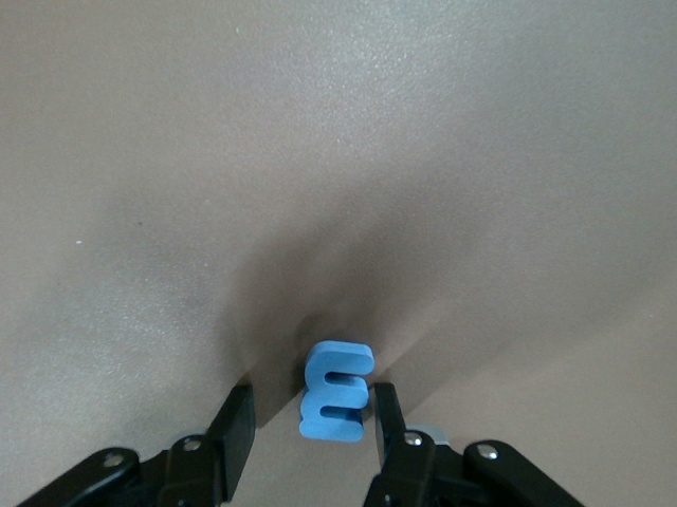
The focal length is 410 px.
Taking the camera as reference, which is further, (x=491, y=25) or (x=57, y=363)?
(x=57, y=363)

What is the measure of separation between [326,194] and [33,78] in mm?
99

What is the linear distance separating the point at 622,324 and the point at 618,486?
7.3 centimetres

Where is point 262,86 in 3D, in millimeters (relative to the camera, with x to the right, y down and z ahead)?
(-25, -54, 129)

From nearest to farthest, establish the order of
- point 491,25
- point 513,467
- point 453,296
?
point 513,467 < point 491,25 < point 453,296

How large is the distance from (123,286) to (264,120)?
0.251 ft

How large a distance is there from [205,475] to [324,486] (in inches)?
3.37

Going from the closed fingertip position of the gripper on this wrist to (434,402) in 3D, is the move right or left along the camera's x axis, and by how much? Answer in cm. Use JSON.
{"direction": "right", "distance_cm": 4.7}

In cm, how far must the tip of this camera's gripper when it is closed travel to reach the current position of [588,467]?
11.5

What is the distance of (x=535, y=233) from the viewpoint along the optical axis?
0.467ft

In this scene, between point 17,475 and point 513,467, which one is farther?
point 17,475

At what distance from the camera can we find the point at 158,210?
138mm

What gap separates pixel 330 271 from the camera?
0.144 m

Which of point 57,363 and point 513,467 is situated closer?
point 513,467

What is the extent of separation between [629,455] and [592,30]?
162 mm

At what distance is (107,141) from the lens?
0.434ft

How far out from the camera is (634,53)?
129 mm

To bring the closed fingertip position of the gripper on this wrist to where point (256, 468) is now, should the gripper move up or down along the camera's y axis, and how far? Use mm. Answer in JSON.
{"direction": "down", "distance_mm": 26}

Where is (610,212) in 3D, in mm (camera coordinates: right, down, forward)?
(94, -15, 141)

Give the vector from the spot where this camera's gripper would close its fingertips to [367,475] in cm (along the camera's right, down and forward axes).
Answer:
(2.2, 3.0, 0.1)

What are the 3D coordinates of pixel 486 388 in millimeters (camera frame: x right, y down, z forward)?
(56, 51, 156)

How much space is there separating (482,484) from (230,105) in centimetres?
12.9

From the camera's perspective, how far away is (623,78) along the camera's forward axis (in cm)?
13.1

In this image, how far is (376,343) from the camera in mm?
151

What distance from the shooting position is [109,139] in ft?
0.434

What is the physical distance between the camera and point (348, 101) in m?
0.131

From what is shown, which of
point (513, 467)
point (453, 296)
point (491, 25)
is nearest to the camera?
point (513, 467)
